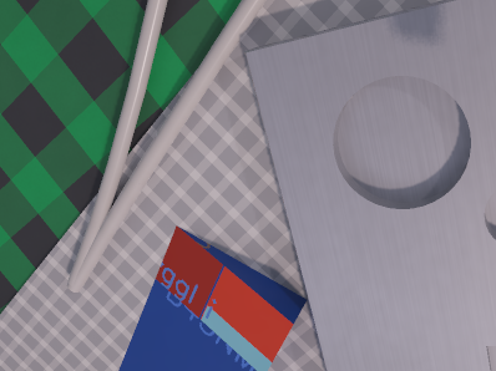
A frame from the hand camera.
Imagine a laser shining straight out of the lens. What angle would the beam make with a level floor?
63 degrees.
